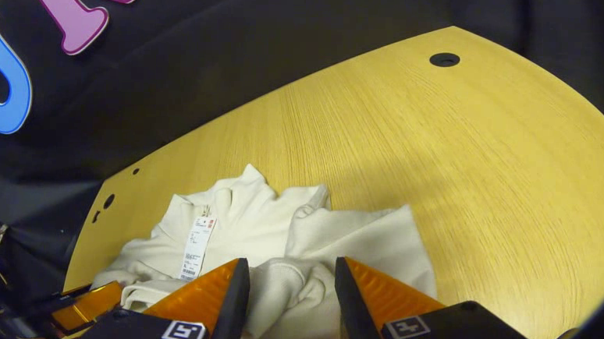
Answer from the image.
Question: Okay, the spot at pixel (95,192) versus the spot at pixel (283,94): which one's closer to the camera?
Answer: The spot at pixel (283,94)

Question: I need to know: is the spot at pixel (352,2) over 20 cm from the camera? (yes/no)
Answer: Yes

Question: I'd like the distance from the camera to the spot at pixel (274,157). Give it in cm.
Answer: About 35.4 cm

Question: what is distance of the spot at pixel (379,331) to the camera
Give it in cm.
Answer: About 6.9 cm

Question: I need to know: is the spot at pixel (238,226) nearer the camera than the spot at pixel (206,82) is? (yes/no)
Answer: Yes

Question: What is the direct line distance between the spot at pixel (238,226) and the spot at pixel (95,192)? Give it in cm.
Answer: About 63.1 cm

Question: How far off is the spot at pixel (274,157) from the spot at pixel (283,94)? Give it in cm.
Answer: About 18.5 cm

